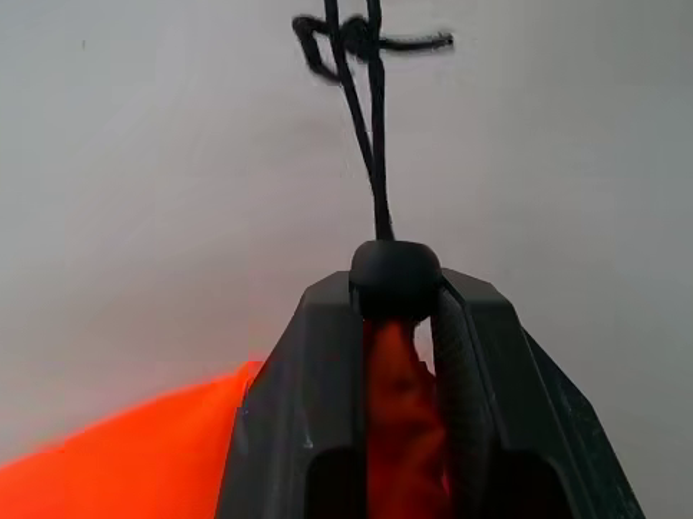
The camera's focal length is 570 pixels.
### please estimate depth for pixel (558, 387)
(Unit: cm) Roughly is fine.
About 7 cm.

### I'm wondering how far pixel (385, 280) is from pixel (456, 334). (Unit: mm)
About 17 mm.

